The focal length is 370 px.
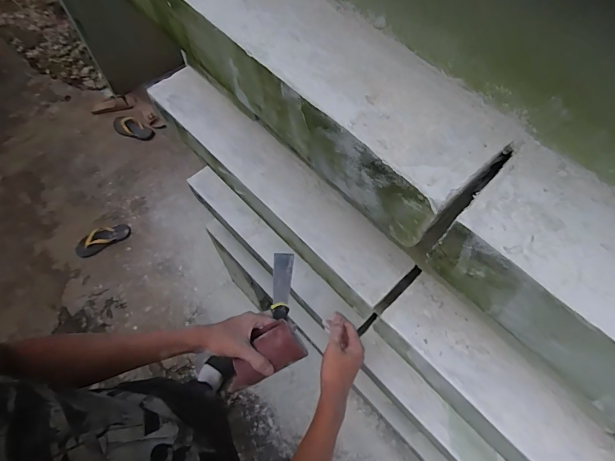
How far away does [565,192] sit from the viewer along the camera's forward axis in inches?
9.64

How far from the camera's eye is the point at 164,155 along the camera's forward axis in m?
1.934

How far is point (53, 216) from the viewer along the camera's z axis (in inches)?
67.38

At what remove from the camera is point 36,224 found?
1.695 meters

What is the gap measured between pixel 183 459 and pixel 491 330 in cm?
40.5

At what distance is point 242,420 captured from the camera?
4.650 feet

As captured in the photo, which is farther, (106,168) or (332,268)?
(106,168)

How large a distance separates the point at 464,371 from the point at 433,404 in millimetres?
292

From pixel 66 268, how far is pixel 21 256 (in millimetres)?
212

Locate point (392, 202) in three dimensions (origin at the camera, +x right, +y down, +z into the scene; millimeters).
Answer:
(64, -21, 280)

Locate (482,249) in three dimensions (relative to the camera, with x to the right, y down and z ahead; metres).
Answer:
(0.112, 0.012, 0.236)

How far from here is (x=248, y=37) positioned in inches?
12.11

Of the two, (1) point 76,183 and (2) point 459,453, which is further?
(1) point 76,183

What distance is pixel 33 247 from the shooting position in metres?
1.667

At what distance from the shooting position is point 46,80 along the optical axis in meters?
2.133

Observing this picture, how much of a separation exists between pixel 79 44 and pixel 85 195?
1.147 m

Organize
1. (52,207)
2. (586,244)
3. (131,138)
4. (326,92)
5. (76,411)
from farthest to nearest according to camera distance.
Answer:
(131,138) → (52,207) → (76,411) → (326,92) → (586,244)

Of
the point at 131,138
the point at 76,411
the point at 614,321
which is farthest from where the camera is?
the point at 131,138

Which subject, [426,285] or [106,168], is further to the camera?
[106,168]

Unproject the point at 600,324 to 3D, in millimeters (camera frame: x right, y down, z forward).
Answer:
(164, 53, 207)

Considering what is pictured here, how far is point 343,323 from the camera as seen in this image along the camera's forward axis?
660 mm

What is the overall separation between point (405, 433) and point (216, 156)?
0.821 metres

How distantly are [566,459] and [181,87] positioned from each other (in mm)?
760
